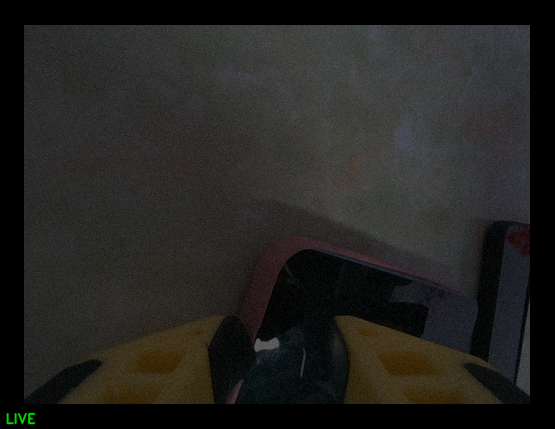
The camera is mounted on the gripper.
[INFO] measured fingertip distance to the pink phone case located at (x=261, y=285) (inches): 0.4
